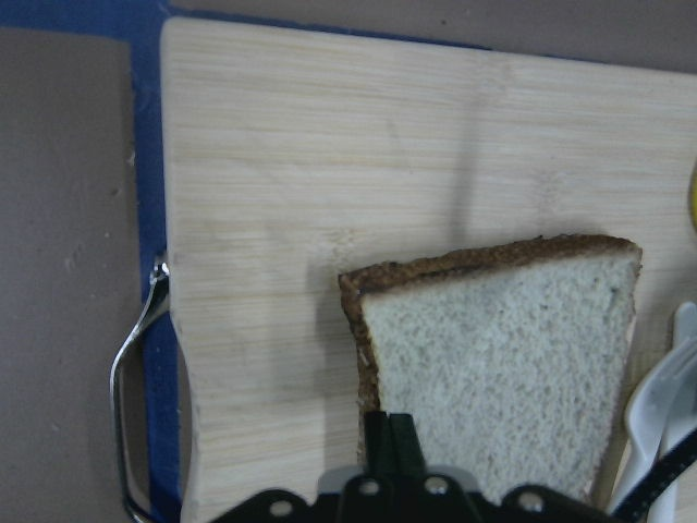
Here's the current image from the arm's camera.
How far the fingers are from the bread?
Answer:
Around 1.9 in, I'd say.
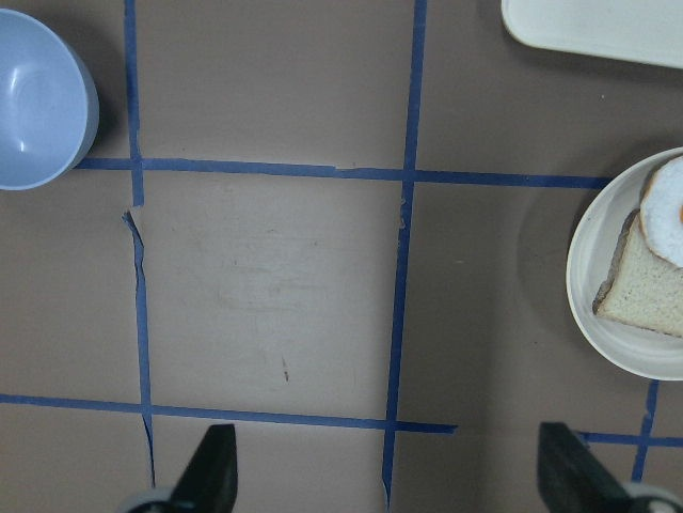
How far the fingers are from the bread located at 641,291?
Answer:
Around 13.9 in, I'd say.
